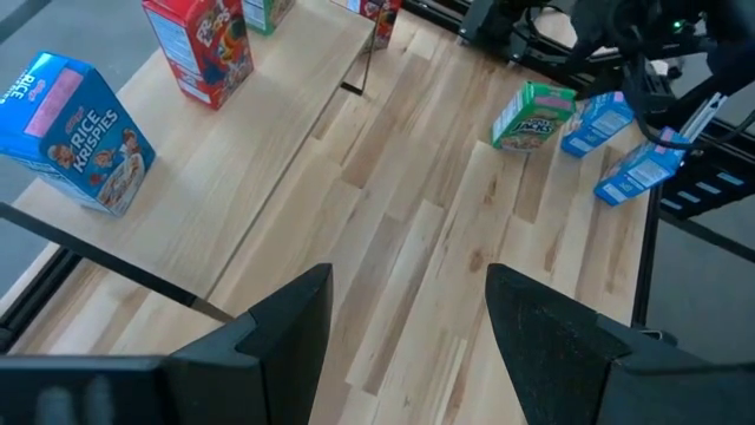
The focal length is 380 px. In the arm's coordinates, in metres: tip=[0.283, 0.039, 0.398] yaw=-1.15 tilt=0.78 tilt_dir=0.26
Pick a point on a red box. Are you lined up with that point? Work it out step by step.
Red box: at (201, 27)
Spot straight below the gripper: (339, 361)
Gap right in the picture ≈ -0.141 m
Gap up in the picture ≈ 0.250 m
Picture right, in the arm's axes = (cos(yaw), sin(yaw)) = (cos(-1.15), sin(-1.15)) = (0.408, -0.913)
Picture up, in the arm's axes = (-sin(yaw), cos(yaw)) = (0.913, 0.408)
Move = gap right × picture right + gap up × picture up = -0.141 × (0.408, -0.913) + 0.250 × (0.913, 0.408) = (0.171, 0.231) m
New position = tip + move = (0.283, 0.039) + (0.171, 0.231) = (0.454, 0.270) m
Distance to move = √(0.171² + 0.231²) = 0.287 m
Lined up (within 0.02 m)? 0.287 ≥ 0.02, so no
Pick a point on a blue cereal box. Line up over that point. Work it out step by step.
Blue cereal box: at (72, 136)
Spot straight below the gripper: (339, 361)
Gap right in the picture ≈ -0.211 m
Gap up in the picture ≈ 0.136 m
Picture right, in the arm's axes = (cos(yaw), sin(yaw)) = (cos(-1.15), sin(-1.15)) = (0.408, -0.913)
Picture up, in the arm's axes = (-sin(yaw), cos(yaw)) = (0.913, 0.408)
Move = gap right × picture right + gap up × picture up = -0.211 × (0.408, -0.913) + 0.136 × (0.913, 0.408) = (0.038, 0.248) m
New position = tip + move = (0.283, 0.039) + (0.038, 0.248) = (0.321, 0.287) m
Distance to move = √(0.038² + 0.248²) = 0.251 m
Lined up before moving (within 0.02 m)? 0.251 ≥ 0.02, so no
